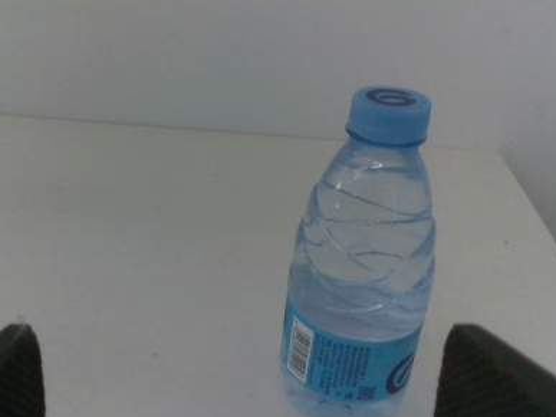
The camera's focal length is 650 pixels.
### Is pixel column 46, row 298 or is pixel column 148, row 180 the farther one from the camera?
Pixel column 148, row 180.

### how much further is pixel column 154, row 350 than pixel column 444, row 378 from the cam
233 millimetres.

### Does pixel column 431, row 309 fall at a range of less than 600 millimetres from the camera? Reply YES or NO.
YES.

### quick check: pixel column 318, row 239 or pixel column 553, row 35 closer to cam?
Pixel column 318, row 239.

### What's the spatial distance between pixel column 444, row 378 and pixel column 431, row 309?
299 millimetres.

